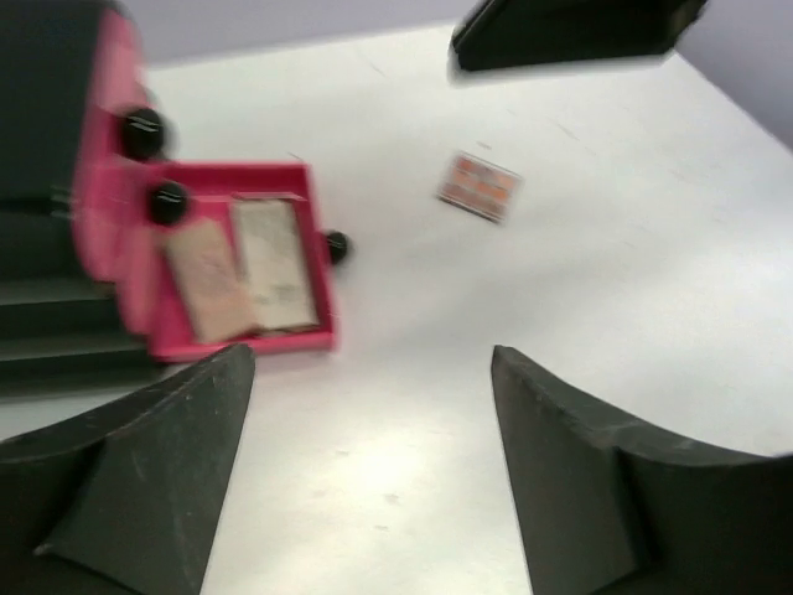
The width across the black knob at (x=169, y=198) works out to 22 millimeters.
